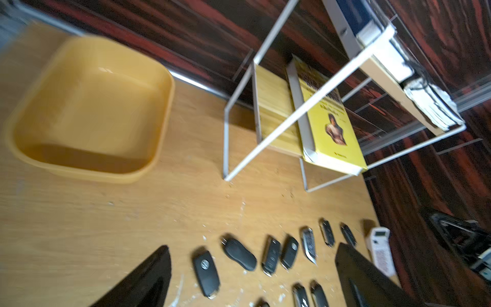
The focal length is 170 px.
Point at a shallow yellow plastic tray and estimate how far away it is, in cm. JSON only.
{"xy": [86, 127], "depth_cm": 30.8}
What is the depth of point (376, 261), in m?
0.582
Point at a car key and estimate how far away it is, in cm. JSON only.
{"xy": [205, 269], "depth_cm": 30.2}
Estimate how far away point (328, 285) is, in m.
0.453
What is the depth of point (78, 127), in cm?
30.2
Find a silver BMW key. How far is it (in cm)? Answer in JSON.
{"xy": [307, 233], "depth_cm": 46.8}
